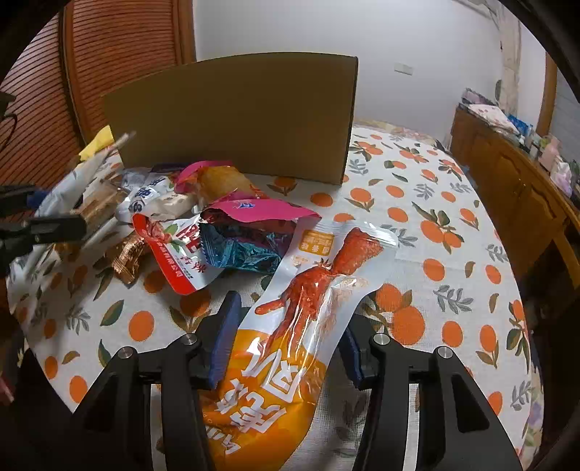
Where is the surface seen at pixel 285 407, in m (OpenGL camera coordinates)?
(0.001, -0.064, -0.068)

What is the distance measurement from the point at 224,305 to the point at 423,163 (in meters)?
0.305

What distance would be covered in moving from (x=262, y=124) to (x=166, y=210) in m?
0.109

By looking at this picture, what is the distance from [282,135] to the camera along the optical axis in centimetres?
18.1

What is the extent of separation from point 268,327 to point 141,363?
0.198 feet

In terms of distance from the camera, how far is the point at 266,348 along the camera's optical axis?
0.090 metres

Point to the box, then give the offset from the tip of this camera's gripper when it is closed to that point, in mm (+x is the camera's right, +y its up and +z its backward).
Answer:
(236,116), offset (-44, 148, -46)

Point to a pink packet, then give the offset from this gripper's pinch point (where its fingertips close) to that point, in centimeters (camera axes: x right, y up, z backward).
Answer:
(253, 212), offset (-1.7, 5.1, 1.3)

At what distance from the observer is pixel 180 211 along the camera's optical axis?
0.154 m

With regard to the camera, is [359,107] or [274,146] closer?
[274,146]

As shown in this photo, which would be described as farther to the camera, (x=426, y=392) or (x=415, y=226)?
(x=415, y=226)

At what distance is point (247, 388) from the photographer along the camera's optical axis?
0.075m

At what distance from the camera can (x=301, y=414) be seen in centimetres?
6.7

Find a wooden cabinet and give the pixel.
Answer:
(508, 180)

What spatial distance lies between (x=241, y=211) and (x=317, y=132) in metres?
0.108

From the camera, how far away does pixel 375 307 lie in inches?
4.80

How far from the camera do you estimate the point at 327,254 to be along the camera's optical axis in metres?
0.127

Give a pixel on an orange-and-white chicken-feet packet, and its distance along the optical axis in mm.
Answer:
(308, 290), 110 mm

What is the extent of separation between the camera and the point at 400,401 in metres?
0.045

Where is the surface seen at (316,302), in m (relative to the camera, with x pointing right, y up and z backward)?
(0.015, -0.030, -0.104)

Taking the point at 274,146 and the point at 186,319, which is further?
the point at 274,146
